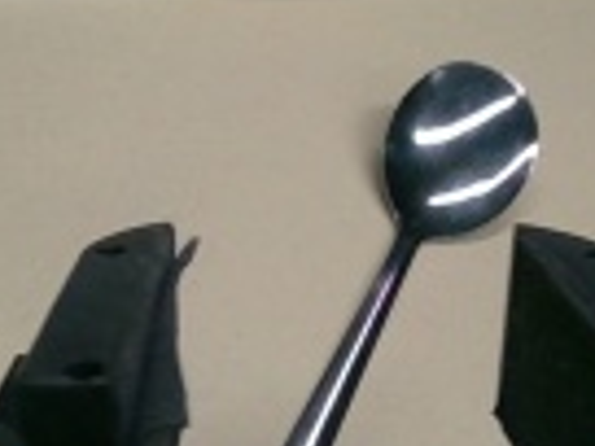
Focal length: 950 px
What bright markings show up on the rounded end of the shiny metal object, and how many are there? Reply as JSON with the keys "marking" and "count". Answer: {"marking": "white streaks of reflected light", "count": 2}
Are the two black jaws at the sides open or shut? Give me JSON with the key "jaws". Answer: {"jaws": "open"}
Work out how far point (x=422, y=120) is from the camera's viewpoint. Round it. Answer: 23 cm
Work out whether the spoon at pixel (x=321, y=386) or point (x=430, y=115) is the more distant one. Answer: point (x=430, y=115)
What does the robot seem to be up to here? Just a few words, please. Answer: Reaching to pick up a spoon
